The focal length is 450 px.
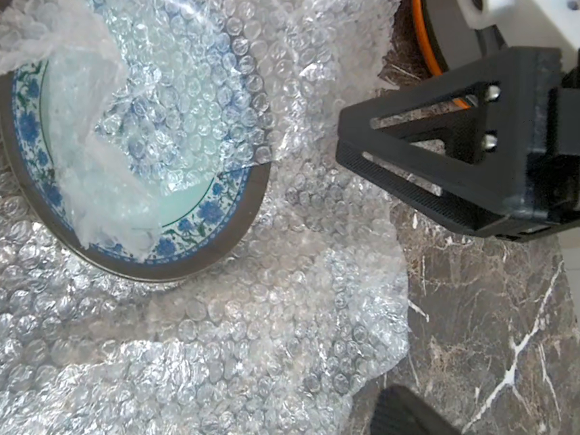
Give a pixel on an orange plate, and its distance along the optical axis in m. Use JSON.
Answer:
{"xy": [425, 18], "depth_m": 0.394}

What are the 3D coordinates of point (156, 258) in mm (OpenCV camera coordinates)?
(-62, 19, 211)

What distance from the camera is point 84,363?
19.3 centimetres

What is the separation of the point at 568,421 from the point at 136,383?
0.481 meters

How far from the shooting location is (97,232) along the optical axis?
19.4cm

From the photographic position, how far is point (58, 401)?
0.602ft

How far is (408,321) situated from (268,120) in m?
0.189

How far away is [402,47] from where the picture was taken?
1.346 feet

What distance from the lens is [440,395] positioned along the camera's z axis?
0.401 meters

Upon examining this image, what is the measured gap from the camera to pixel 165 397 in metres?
0.224

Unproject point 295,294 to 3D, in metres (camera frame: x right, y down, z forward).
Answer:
(0.000, 0.043, 0.295)

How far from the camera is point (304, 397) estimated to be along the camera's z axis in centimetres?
29.6

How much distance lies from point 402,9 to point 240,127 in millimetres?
228

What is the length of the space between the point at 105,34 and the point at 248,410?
0.198 metres

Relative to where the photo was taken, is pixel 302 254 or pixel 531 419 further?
pixel 531 419

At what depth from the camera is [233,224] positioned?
244 mm

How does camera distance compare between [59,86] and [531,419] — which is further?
[531,419]

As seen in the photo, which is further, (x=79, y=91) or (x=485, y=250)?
(x=485, y=250)
